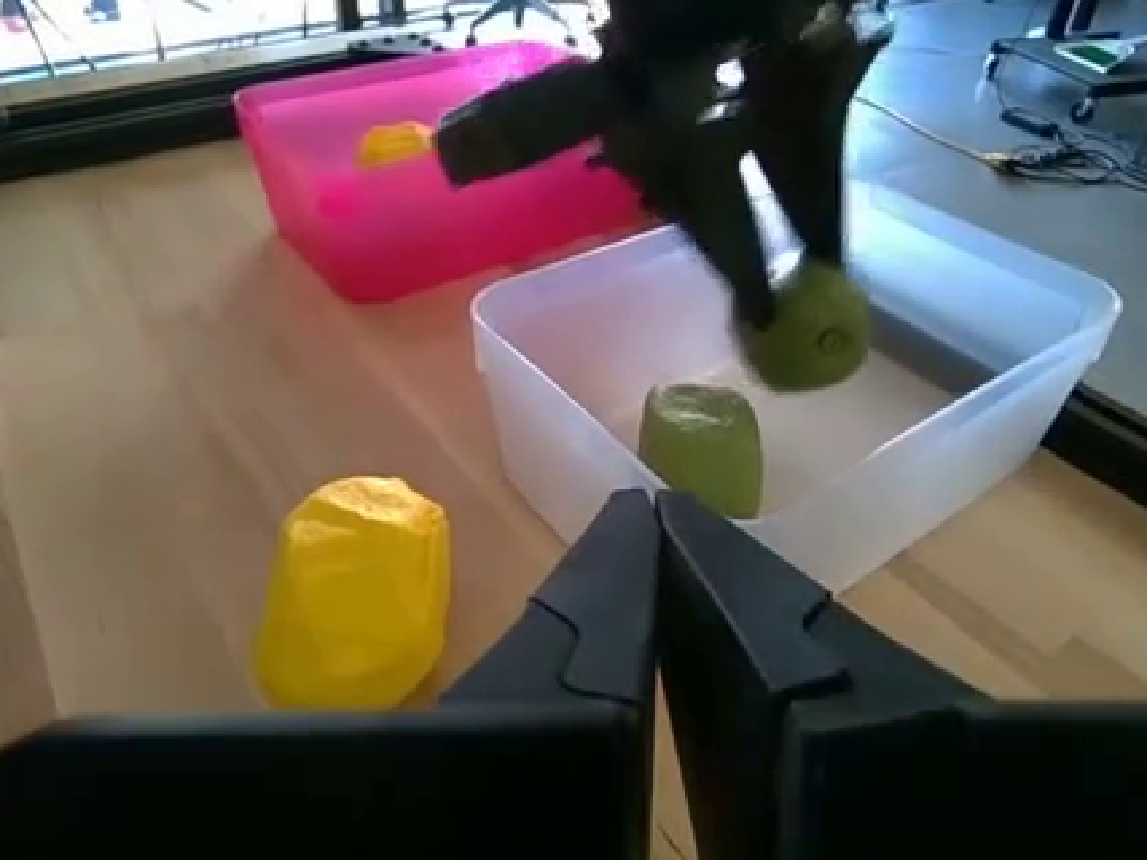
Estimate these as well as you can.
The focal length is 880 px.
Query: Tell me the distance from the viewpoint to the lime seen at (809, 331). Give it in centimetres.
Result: Depth: 28.2 cm.
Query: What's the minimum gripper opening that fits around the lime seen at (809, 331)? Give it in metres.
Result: About 0.044 m.
